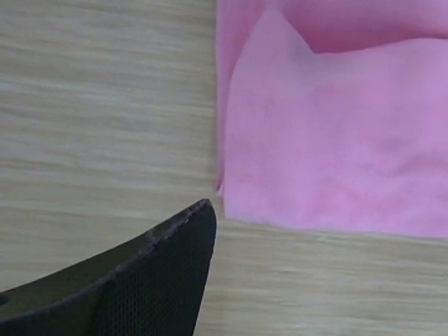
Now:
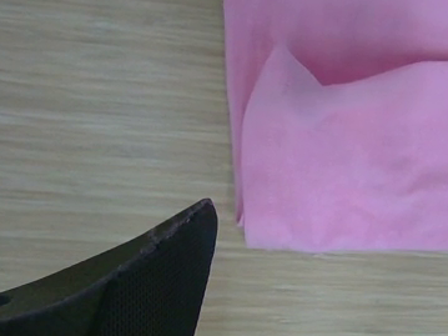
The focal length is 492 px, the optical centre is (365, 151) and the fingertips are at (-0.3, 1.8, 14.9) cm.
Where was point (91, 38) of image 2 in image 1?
[96, 4]
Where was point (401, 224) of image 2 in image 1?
[387, 206]
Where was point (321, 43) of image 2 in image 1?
[317, 9]
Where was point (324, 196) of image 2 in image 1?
[309, 171]
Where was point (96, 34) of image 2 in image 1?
[101, 0]
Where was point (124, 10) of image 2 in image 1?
out of view
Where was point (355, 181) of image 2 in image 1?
[342, 158]
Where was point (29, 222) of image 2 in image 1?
[28, 193]
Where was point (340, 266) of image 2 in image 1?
[343, 250]
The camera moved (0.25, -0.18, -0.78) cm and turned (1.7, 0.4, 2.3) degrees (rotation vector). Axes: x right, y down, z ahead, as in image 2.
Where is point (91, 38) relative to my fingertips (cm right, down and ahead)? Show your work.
Match in image 1: (96, 4)
Lens distortion: small
Without the rotation = (96, 4) rotated by (-1.7, -0.4, -2.3) degrees = (88, 30)
Disparity in y = 30 − 38 = -8 px, too small to triangulate
Estimated depth ≈ 23.4 cm
Right of the camera ≈ -13.2 cm
Down from the camera ≈ -5.5 cm
Offset = (right, down, depth) − fingertips = (-13.2, -5.5, 23.4) − (-0.3, 1.8, 14.9) = (-12.9, -7.3, 8.5) cm
Would the fingertips close on that exact spot? no
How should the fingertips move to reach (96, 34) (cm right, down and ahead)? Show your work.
Match in image 1: (101, 0)
Lens distortion: small
Without the rotation = (101, 0) rotated by (-1.7, -0.4, -2.3) degrees = (93, 26)
Disparity in y = 26 − 34 = -8 px, too small to triangulate
Estimated depth ≈ 23.4 cm
Right of the camera ≈ -13.0 cm
Down from the camera ≈ -5.6 cm
Offset = (right, down, depth) − fingertips = (-13.0, -5.6, 23.4) − (-0.3, 1.8, 14.9) = (-12.7, -7.4, 8.5) cm
Would the fingertips close on that exact spot? no
